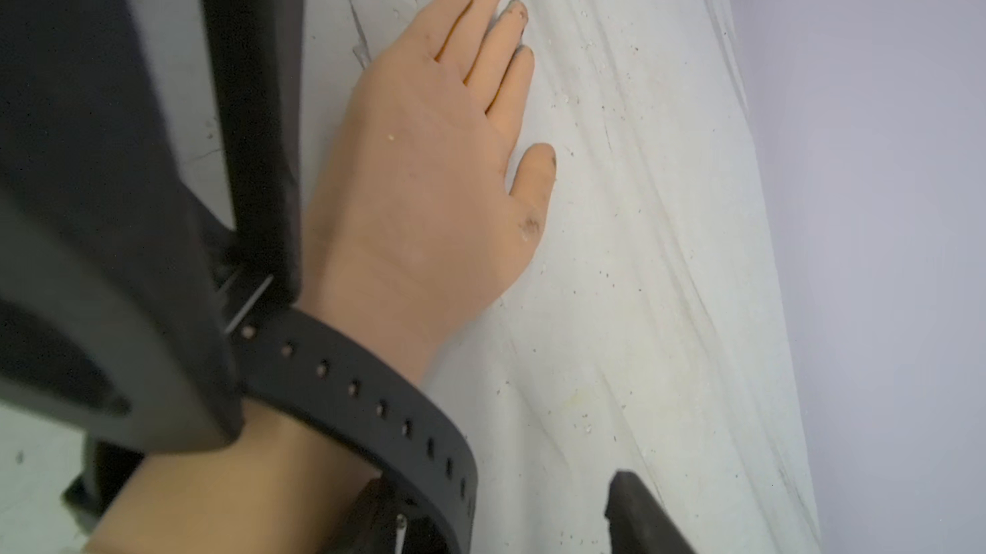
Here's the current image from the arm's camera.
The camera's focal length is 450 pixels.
from the fingertips, is the black rubber watch strap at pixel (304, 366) under 2.2 centimeters away
True or false?

false

